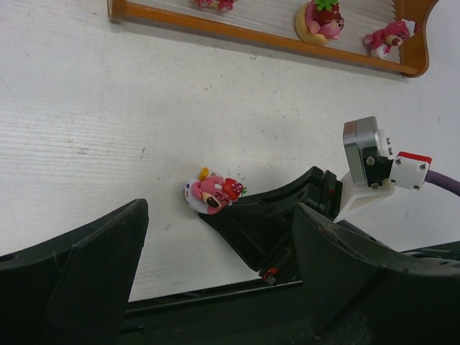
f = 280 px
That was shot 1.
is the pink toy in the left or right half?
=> right
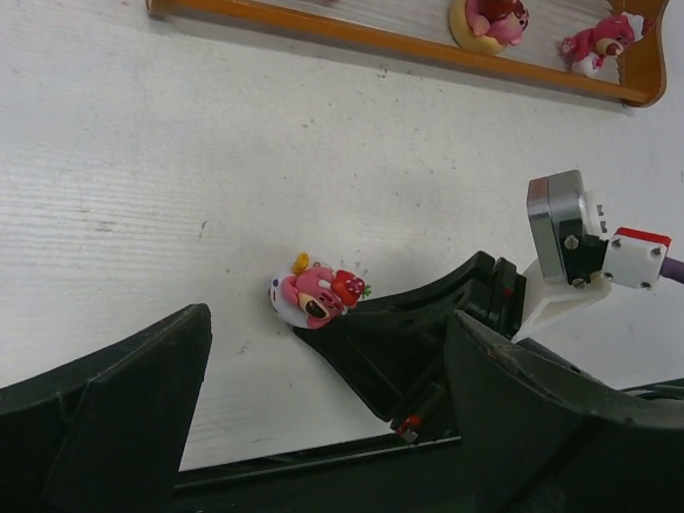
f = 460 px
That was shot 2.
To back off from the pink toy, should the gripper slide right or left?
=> left
